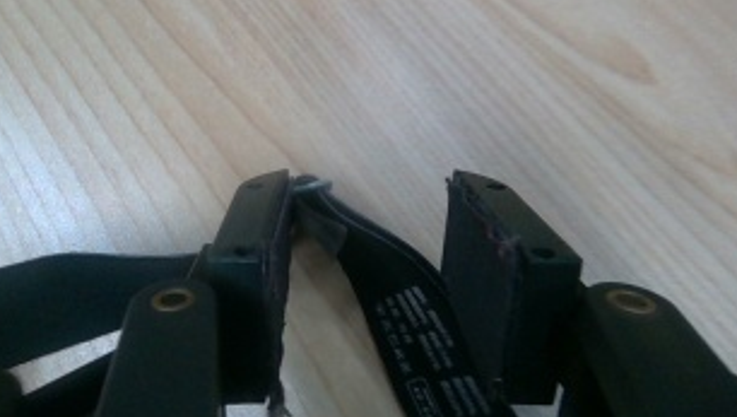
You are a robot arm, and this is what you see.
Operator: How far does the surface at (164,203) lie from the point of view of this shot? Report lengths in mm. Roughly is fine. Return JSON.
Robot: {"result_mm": 137}
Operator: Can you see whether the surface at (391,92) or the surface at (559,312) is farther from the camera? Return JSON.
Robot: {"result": "surface at (391,92)"}
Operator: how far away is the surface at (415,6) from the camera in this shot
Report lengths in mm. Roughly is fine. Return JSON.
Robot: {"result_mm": 156}
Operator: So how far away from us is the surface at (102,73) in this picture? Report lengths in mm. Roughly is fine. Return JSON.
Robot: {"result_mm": 144}
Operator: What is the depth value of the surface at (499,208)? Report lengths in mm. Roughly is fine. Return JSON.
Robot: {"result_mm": 89}
